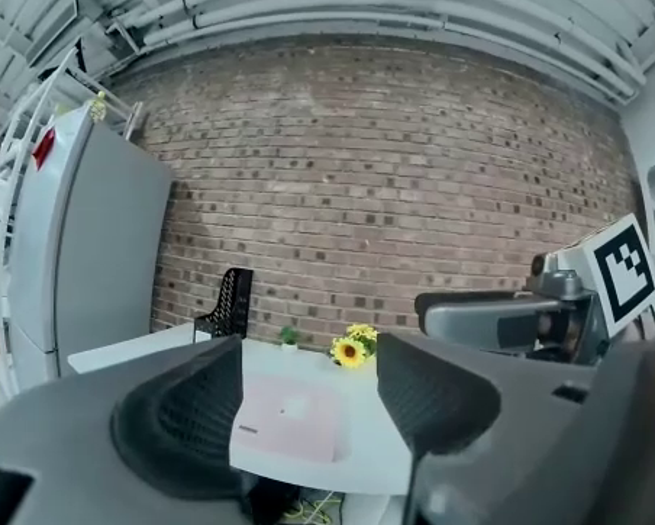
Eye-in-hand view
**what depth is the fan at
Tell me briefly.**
This image doesn't seem to have a fan in it.

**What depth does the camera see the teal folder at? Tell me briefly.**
This image doesn't seem to have a teal folder in it.

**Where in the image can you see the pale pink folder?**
column 291, row 422

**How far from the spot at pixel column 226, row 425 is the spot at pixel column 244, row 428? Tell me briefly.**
That's roughly 401 mm.

